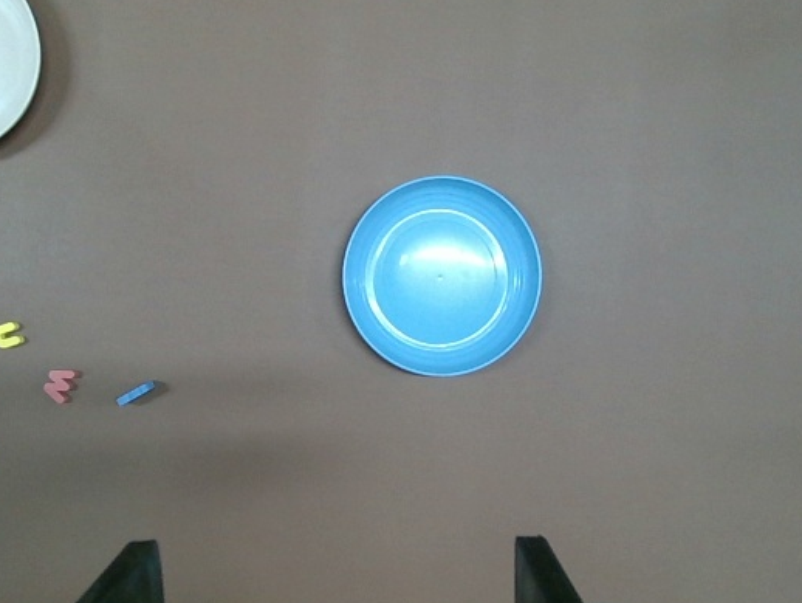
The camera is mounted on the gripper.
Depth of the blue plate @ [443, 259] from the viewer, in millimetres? 609
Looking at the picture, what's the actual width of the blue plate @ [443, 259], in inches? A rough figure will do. 8
